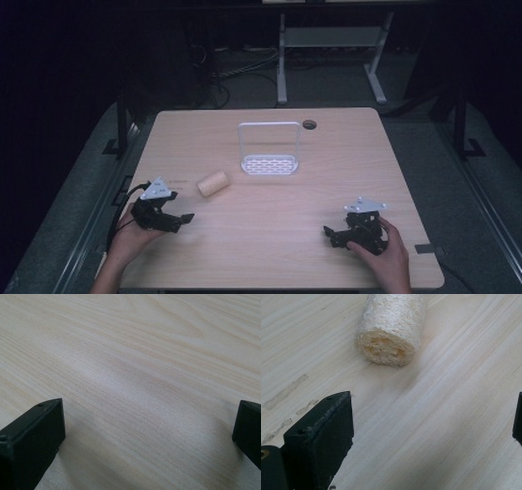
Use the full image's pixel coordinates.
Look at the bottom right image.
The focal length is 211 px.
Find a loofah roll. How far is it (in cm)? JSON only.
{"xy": [391, 319], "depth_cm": 14.0}
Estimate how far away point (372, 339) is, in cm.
14.5
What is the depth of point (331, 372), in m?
0.176
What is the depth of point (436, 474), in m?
0.139
